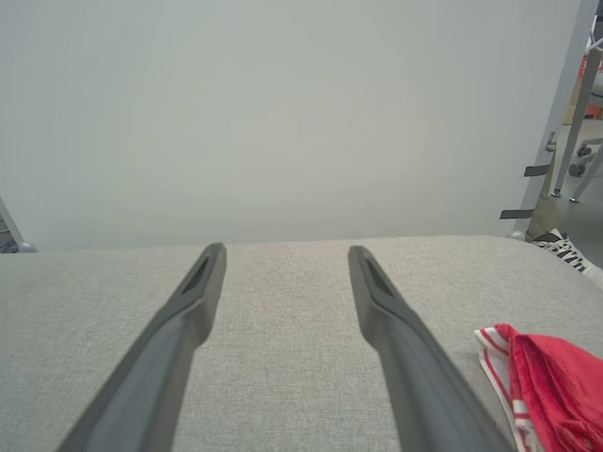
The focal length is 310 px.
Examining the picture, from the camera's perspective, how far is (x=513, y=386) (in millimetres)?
220

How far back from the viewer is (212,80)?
0.54 metres

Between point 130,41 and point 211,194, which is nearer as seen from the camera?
point 130,41

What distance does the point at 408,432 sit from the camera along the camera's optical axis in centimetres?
6.4

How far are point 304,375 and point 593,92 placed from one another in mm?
1647

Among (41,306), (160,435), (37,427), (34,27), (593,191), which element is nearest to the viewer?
(160,435)

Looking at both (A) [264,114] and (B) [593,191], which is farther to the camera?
(B) [593,191]

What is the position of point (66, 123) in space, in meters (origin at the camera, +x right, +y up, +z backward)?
(-0.478, 0.209, -0.581)

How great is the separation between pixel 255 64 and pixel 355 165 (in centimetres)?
26.3

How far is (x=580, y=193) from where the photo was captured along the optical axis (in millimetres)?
1367

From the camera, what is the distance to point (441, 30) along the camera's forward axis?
504 millimetres

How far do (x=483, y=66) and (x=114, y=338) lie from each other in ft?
2.17

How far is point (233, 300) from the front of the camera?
331mm

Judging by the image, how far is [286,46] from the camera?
516mm

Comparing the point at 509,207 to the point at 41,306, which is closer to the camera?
the point at 41,306

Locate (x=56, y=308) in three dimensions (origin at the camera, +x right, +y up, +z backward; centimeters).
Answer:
(-27.6, -9.4, -32.3)

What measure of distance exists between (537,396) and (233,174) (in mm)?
561

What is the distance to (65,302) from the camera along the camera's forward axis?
0.33 meters

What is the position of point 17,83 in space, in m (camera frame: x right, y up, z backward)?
(-0.558, 0.282, -0.542)

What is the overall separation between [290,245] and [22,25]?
628 mm

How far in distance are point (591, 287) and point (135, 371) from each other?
18.92 inches

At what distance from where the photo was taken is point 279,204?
2.174 ft

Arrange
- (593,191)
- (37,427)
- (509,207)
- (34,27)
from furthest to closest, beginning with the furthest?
1. (593,191)
2. (509,207)
3. (34,27)
4. (37,427)
